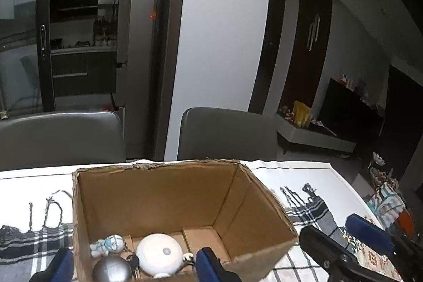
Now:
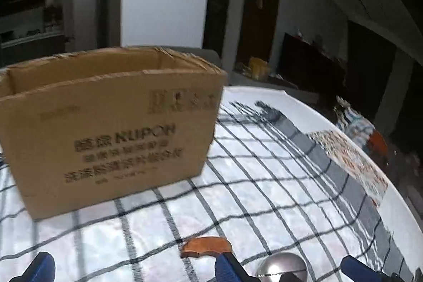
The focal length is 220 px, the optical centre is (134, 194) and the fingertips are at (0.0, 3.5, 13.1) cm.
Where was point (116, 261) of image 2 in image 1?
out of view
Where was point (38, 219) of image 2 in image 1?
out of view
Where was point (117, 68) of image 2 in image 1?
[194, 182]
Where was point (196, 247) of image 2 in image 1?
out of view
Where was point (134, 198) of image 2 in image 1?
out of view
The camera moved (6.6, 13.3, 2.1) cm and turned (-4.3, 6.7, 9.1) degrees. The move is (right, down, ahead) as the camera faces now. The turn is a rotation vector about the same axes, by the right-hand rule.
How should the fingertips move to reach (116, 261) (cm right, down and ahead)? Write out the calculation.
In image 1: out of view, so can't triangulate
Depth ≈ 21.1 cm
Right of the camera ≈ -1.8 cm
Down from the camera ≈ 6.6 cm
From the fingertips = (right, down, depth) − fingertips = (-1.8, 6.6, 21.1) − (0.0, 3.5, 13.1) = (-1.8, 3.1, 8.0) cm
Would the fingertips close on that exact spot? no
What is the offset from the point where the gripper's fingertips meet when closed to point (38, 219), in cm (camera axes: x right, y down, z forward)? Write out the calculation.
In image 1: out of view, so can't triangulate
Depth ≈ 24.2 cm
Right of the camera ≈ -11.3 cm
Down from the camera ≈ 2.9 cm
From the fingertips = (right, down, depth) − fingertips = (-11.3, 2.9, 24.2) − (0.0, 3.5, 13.1) = (-11.3, -0.6, 11.1) cm
Would the fingertips close on that exact spot? no
